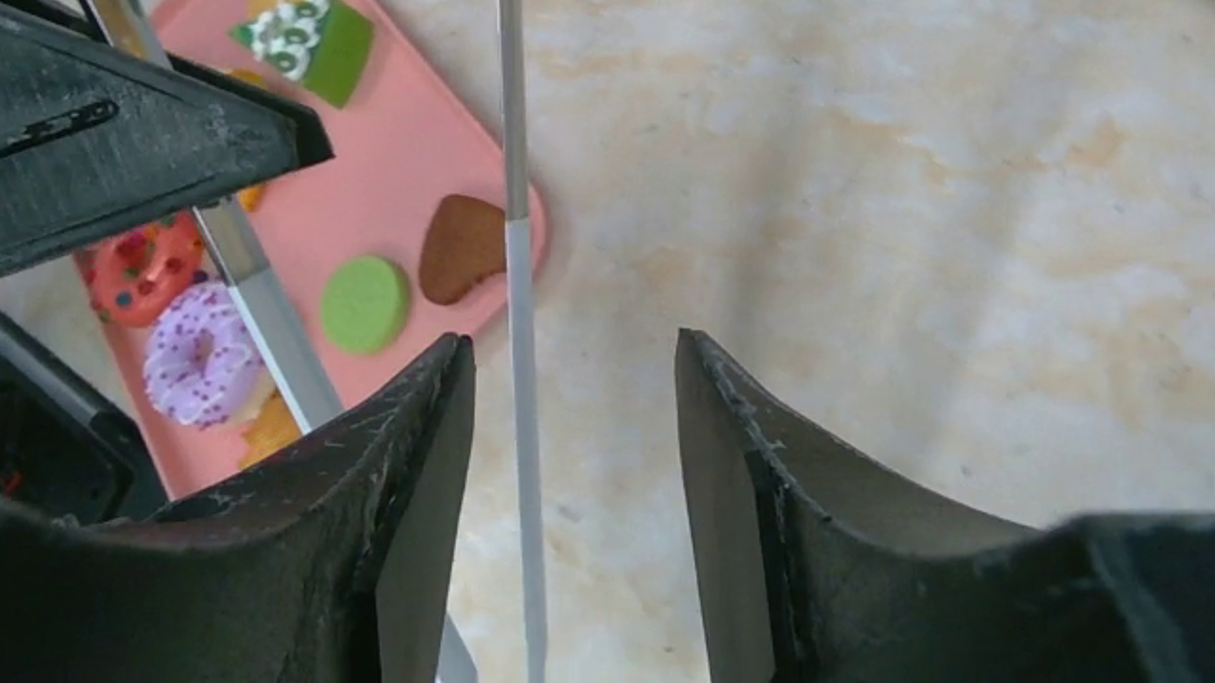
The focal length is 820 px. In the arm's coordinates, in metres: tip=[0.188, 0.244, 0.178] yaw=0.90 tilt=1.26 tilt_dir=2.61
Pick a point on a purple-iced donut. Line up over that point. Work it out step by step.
Purple-iced donut: at (202, 365)
Spot straight below the gripper: (762, 445)
Offset right in the picture ≈ -0.246 m
Offset up in the picture ≈ 0.043 m
Picture right, in the arm's axes = (cos(yaw), sin(yaw)) = (cos(0.90), sin(0.90)) = (0.622, 0.783)
Picture up, in the arm's axes = (-sin(yaw), cos(yaw)) = (-0.783, 0.622)
Move = offset right × picture right + offset up × picture up = -0.246 × (0.622, 0.783) + 0.043 × (-0.783, 0.622) = (-0.187, -0.166) m
New position = tip + move = (0.188, 0.244) + (-0.187, -0.166) = (0.001, 0.078) m
Distance to move = √((-0.187)² + (-0.166)²) = 0.250 m
Lined up before the move (within 0.02 m)? 0.250 ≥ 0.02, so no
